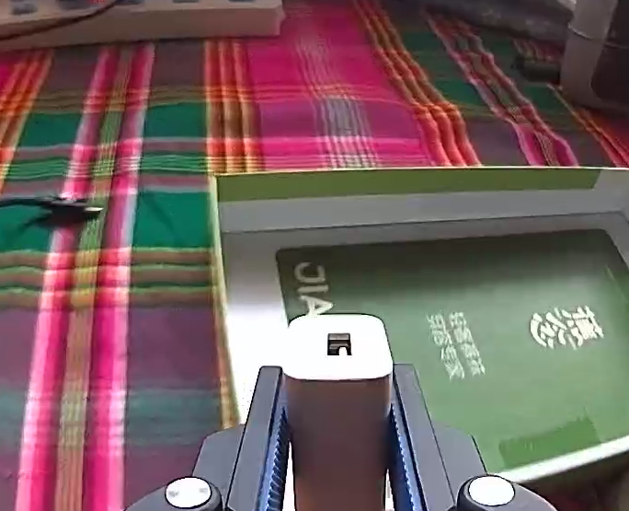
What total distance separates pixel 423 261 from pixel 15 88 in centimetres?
28.1

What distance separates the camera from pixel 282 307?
235mm

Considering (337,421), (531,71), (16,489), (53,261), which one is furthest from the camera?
(531,71)

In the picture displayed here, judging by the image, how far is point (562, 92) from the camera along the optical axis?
417 millimetres

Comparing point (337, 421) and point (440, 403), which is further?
point (440, 403)

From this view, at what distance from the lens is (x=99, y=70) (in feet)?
1.153

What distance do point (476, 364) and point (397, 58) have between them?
0.266 m

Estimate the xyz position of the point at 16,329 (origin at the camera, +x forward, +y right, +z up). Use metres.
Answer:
(0.211, -0.124, -0.031)

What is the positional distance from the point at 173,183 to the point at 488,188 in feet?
0.516

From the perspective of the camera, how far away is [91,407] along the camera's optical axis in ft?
0.639

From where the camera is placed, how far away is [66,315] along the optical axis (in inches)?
8.65

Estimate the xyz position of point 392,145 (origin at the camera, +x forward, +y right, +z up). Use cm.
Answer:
(32.5, 4.5, 6.4)

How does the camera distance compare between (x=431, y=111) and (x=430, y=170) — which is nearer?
(x=430, y=170)

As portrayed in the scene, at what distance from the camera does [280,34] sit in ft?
1.343

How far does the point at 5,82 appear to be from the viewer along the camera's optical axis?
0.331m

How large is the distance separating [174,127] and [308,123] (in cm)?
7.8

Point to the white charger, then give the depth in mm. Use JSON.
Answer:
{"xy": [337, 430], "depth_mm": 99}

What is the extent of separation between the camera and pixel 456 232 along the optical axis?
276mm
